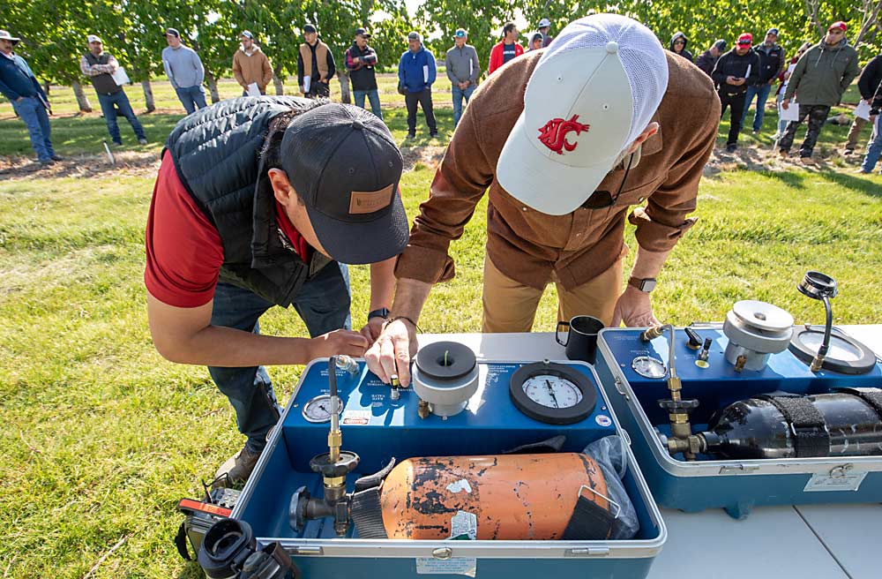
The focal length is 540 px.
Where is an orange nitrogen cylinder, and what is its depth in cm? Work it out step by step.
Pixel: (489, 495)
Edge pixels: (380, 502), (606, 486)
Size in the image = √((606 − 380)² + (502 − 486)²) = 227 px
Actual size ≈ 33.7 cm
Depth = focal length × actual size ÷ size in the image = 540 × 33.7 ÷ 227 = 80.2 cm
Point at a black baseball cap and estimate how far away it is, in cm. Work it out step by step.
Pixel: (347, 182)
Edge pixels: (317, 108), (379, 259)
Size in the image = √((379 − 317)² + (259 − 108)²) = 163 px
Actual size ≈ 28.4 cm
Depth = focal length × actual size ÷ size in the image = 540 × 28.4 ÷ 163 = 94.1 cm
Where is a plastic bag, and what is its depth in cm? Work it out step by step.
Pixel: (615, 485)
Edge pixels: (604, 437), (629, 537)
Size in the image = √((629 − 604)² + (537 − 437)²) = 103 px
Actual size ≈ 16.4 cm
Depth = focal length × actual size ÷ size in the image = 540 × 16.4 ÷ 103 = 86.0 cm
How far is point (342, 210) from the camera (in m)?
0.94
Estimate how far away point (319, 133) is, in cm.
90.4
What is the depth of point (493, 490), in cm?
79.6
